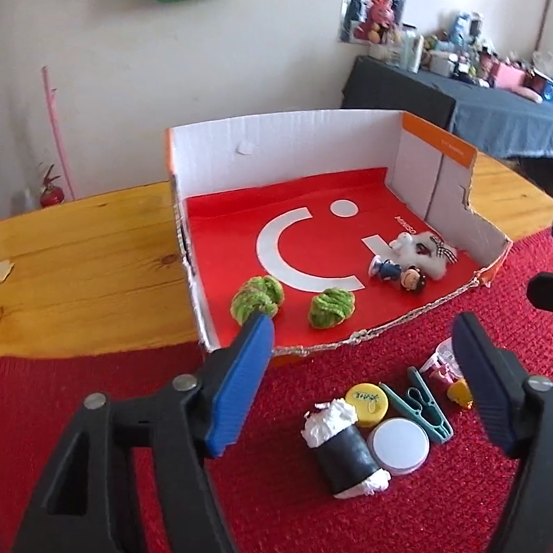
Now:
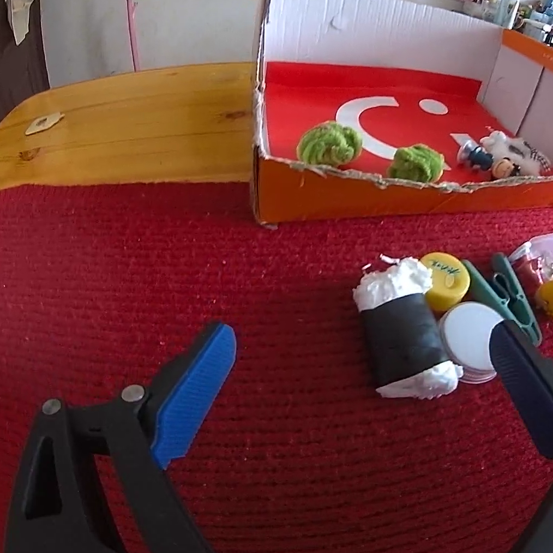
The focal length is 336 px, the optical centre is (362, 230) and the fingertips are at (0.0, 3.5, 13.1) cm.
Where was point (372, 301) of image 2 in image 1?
[315, 441]
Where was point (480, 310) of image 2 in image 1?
[399, 423]
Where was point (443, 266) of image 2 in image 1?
[364, 395]
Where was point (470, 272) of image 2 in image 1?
[387, 395]
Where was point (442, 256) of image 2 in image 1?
[363, 386]
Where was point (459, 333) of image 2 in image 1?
[385, 446]
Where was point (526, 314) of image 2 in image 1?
[437, 416]
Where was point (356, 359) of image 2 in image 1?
[316, 478]
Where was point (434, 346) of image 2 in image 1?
[367, 462]
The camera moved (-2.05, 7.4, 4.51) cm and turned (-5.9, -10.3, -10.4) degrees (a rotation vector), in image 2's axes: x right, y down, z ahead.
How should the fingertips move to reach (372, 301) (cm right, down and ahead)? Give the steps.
In image 1: (315, 441)
Lens distortion: too large to triangulate
Depth ≈ 14.4 cm
Right of the camera = (x − centre x) × depth / focal length = (372 − 362) × 14.4 / 336 = 0.4 cm
Down from the camera = (y − centre y) × depth / focal length = (301 − 230) × 14.4 / 336 = 3.0 cm
From the fingertips = (right, down, depth) − fingertips = (0.4, 3.0, 14.4) − (0.0, 3.5, 13.1) = (0.4, -0.5, 1.3) cm
Between the fingers? maybe
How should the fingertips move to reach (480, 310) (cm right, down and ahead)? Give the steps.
In image 1: (399, 423)
Lens distortion: too large to triangulate
Depth ≈ 15.7 cm
Right of the camera ≈ 5.9 cm
Down from the camera ≈ 4.0 cm
From the fingertips = (right, down, depth) − fingertips = (5.9, 4.0, 15.7) − (0.0, 3.5, 13.1) = (5.9, 0.5, 2.6) cm
Between the fingers? no
